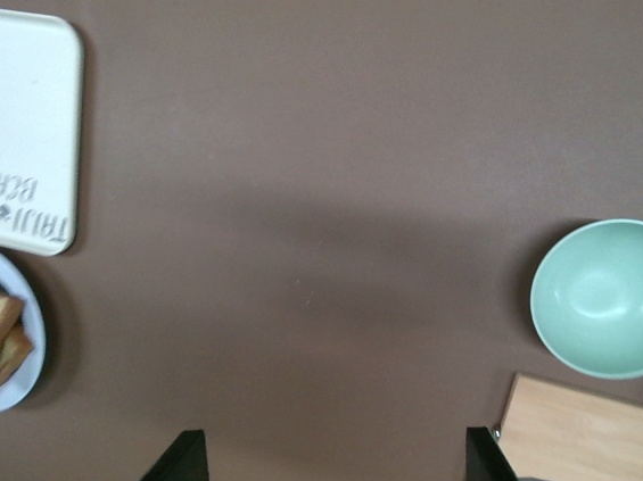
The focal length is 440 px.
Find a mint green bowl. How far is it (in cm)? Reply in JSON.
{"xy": [620, 287], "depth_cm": 39.4}
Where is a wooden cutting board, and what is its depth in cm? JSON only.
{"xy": [612, 452], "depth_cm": 41.7}
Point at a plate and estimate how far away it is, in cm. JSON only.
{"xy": [14, 283], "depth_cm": 51.1}
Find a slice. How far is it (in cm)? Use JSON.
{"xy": [16, 347], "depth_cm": 51.2}
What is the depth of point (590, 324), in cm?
40.3
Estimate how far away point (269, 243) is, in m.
0.470
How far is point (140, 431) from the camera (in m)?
0.543
